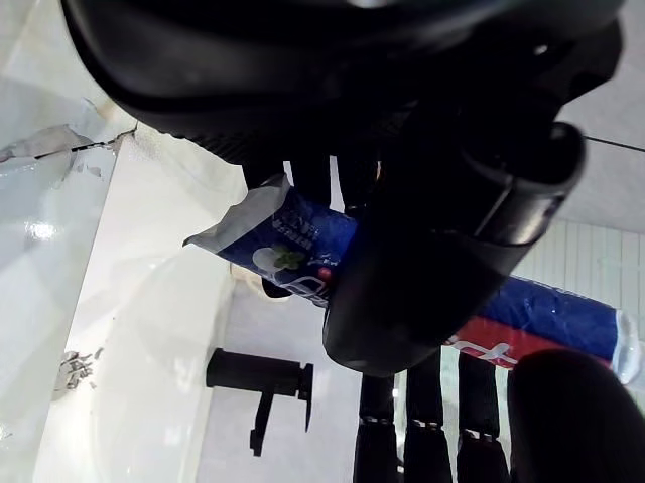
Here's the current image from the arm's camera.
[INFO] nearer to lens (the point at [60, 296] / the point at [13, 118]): The point at [13, 118]
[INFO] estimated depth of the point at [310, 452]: 53.2 cm
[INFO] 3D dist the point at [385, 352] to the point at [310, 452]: 56.3 cm
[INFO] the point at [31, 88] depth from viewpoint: 13.1 cm
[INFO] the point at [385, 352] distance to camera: 7.2 cm
